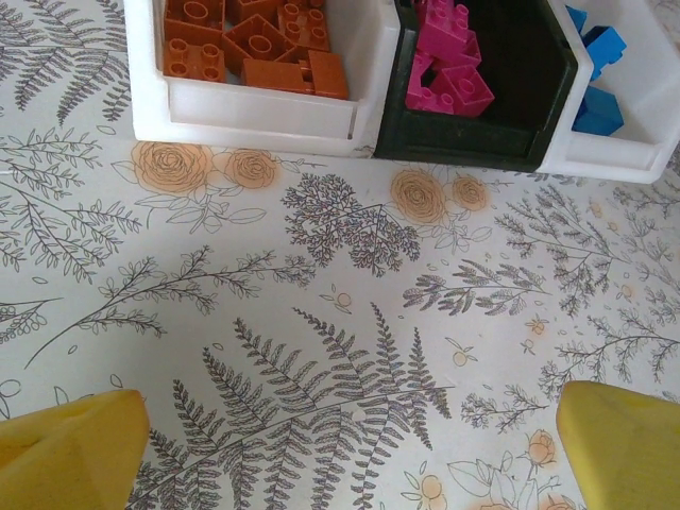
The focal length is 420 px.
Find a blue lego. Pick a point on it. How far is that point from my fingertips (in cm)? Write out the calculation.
Where the fingertips would meet: pixel (351, 407), depth ≈ 9.4 cm
Blue lego: pixel (606, 47), depth ≈ 28.9 cm
Forward = object depth − fingertip depth = 28.9 − 9.4 = 19.5 cm
Right of the fingertips ≈ 18.4 cm
Down from the fingertips ≈ -18.2 cm
Distance = √(forward² + right² + down²) = √(19.5² + 18.4² + (-18.2)²) = 32.4 cm
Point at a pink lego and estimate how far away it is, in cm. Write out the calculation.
Location: (463, 84)
Edge pixels: (442, 69), (483, 109)
Size in pixels = √((483 − 442)² + (109 − 69)²) = 57 px
Actual size ≈ 4.0 cm
Depth = focal length × actual size / size in pixels = 420 × 4.0 / 57 = 29.5 cm
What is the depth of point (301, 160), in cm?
24.6
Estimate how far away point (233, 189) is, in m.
0.224
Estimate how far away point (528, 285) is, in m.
0.269
